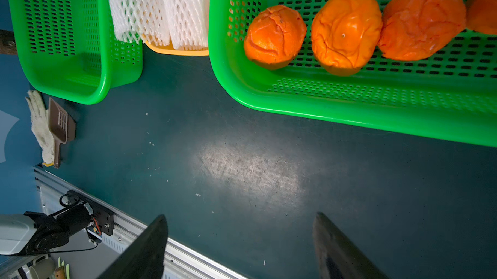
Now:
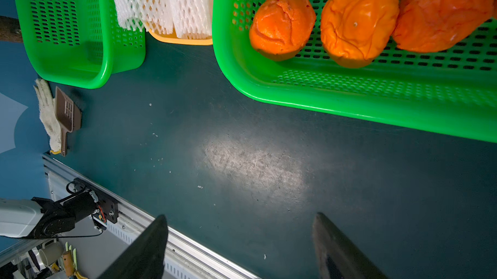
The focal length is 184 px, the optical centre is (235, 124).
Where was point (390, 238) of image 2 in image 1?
[385, 239]
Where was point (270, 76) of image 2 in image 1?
[264, 85]
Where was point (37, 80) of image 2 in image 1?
[30, 91]
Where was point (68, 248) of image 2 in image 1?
[60, 264]
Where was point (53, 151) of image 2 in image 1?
[45, 163]
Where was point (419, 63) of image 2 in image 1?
[404, 70]
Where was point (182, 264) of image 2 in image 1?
[180, 274]
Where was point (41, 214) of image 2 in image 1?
[35, 229]
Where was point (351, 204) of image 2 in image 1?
[347, 207]
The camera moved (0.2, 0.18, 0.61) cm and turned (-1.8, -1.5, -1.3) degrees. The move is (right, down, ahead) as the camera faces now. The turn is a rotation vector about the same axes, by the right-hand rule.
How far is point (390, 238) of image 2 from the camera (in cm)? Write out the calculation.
In image 1: (385, 239)
Lens distortion: small, but non-square pixels can throw off triangulation
Depth ≈ 24.2 cm
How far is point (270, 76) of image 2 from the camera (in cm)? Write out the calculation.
In image 1: (264, 85)
Lens distortion: small
Corrected for the turn = (264, 85) rotated by (1.8, 1.5, 1.3) degrees = (270, 79)
Parallax in y = 79 − 76 = 3 px, too small to triangulate
Depth ≈ 20.5 cm
